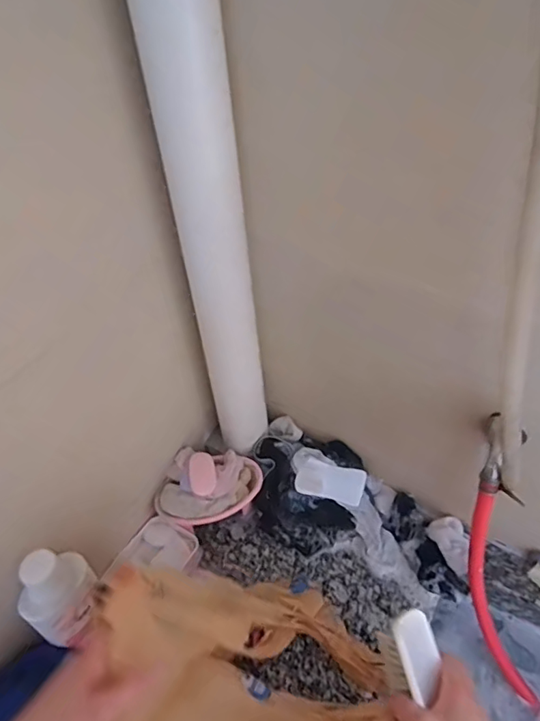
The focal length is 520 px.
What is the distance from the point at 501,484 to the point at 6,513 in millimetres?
527

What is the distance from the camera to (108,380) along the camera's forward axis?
58.9 cm

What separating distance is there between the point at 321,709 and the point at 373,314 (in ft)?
1.482

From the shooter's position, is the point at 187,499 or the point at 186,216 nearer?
the point at 186,216

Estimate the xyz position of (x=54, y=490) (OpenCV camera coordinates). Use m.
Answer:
(-0.242, 0.146, 0.586)

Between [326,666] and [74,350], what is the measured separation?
0.489 metres

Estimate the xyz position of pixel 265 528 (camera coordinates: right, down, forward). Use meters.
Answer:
(-0.007, 0.243, 0.752)

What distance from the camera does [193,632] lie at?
1.779 ft

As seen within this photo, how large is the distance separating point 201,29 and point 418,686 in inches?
24.86

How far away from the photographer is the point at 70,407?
1.842 ft

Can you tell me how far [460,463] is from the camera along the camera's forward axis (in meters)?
0.689

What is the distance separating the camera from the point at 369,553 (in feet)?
2.422

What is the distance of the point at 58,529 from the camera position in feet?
2.024

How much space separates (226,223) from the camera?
1.879 feet

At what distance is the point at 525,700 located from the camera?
70.8 centimetres

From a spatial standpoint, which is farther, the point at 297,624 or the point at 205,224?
the point at 297,624

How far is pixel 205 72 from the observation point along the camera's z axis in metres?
0.471

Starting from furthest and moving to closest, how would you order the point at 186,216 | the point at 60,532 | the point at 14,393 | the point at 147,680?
the point at 60,532
the point at 186,216
the point at 14,393
the point at 147,680

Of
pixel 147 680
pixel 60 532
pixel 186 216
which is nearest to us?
pixel 147 680

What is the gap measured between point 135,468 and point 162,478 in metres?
0.072

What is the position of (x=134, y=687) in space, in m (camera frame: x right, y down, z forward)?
(-0.109, 0.264, 0.419)

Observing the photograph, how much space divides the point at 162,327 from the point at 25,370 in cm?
16.7

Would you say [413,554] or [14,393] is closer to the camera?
[14,393]
